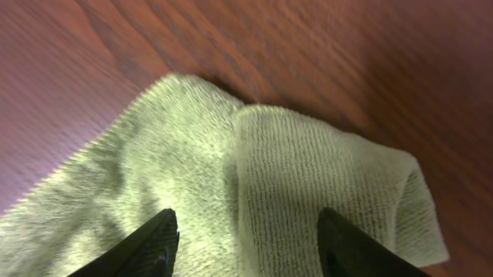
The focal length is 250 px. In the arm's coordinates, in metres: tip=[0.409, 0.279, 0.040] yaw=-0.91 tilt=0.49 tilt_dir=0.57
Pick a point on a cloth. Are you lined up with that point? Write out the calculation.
Cloth: at (208, 156)
Where the gripper would land: (242, 217)
Gap right in the image ≈ -0.018 m
Gap up in the image ≈ 0.026 m
Image right, in the arm's axes = (cos(yaw), sin(yaw)) = (cos(-0.91), sin(-0.91)) = (0.614, -0.790)
Image up, in the arm's axes = (-sin(yaw), cos(yaw)) = (0.790, 0.614)
Move = gap right × image right + gap up × image up = -0.018 × (0.614, -0.790) + 0.026 × (0.790, 0.614) = (0.009, 0.030) m
Goal = tip + move = (0.409, 0.279) + (0.009, 0.030) = (0.418, 0.309) m
Distance to move = √(0.009² + 0.030²) = 0.031 m
Lined up (within 0.02 m)? 0.031 ≥ 0.02, so no
